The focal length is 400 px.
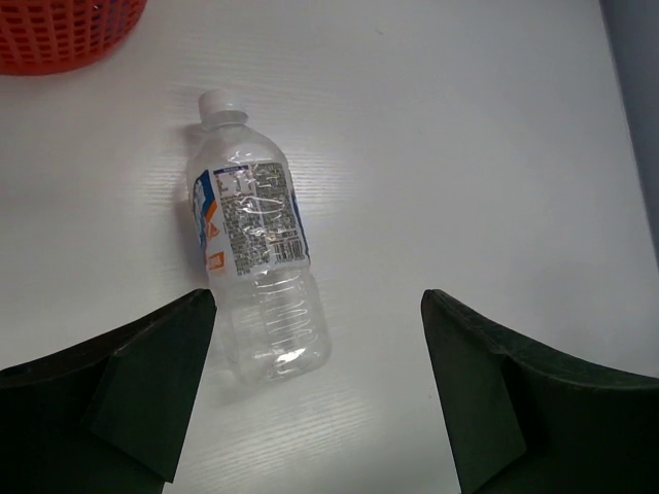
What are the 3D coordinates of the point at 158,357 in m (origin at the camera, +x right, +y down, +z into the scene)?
(-0.044, 0.027, 0.102)

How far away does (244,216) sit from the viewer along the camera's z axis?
9.59 inches

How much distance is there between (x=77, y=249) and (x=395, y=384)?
0.267m

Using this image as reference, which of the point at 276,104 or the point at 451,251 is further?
the point at 451,251

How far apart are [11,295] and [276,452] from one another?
0.202m

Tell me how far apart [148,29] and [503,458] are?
34.0cm

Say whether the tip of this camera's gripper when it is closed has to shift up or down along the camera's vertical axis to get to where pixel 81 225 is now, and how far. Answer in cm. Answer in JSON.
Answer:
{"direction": "up", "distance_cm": 3.4}

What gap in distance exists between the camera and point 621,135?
0.598 m

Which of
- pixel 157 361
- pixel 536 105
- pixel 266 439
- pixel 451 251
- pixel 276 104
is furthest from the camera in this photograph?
pixel 536 105

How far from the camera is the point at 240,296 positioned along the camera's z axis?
250mm

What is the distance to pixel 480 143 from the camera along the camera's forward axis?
0.446 metres

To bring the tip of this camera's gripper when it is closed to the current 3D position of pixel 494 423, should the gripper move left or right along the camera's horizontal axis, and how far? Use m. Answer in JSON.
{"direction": "right", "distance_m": 0.040}

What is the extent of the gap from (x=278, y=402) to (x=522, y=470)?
0.251 m

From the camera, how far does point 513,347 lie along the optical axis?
3.51 inches

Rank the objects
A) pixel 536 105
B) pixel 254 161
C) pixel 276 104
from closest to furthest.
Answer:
1. pixel 254 161
2. pixel 276 104
3. pixel 536 105

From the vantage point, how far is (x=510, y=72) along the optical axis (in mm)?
489

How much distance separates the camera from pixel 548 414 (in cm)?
6.4

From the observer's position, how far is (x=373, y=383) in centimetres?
34.3

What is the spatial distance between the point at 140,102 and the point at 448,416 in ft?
0.930

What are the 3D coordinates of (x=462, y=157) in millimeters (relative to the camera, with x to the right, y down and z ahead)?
(140, -102, 431)

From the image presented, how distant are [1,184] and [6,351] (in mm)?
99

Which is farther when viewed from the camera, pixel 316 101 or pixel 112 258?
pixel 316 101

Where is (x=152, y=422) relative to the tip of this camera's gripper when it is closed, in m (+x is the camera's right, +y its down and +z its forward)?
(-0.039, 0.026, -0.050)

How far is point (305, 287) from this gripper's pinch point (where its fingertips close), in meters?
0.112

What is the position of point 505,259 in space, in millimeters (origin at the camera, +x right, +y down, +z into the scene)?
(190, 8, 441)

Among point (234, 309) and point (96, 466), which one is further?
point (234, 309)

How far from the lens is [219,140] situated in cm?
25.6
